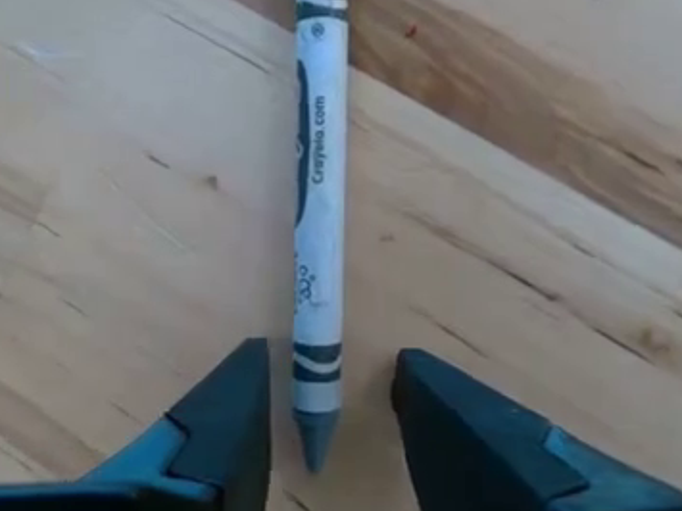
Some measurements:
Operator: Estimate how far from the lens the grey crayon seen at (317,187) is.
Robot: 8.9cm.
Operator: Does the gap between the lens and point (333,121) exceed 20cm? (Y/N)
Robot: N.
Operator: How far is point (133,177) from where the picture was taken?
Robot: 9.4cm.
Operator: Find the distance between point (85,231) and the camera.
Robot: 9.5cm.
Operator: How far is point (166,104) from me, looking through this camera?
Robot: 9.3cm.
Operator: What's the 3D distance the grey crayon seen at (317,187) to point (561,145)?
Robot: 3.6cm.
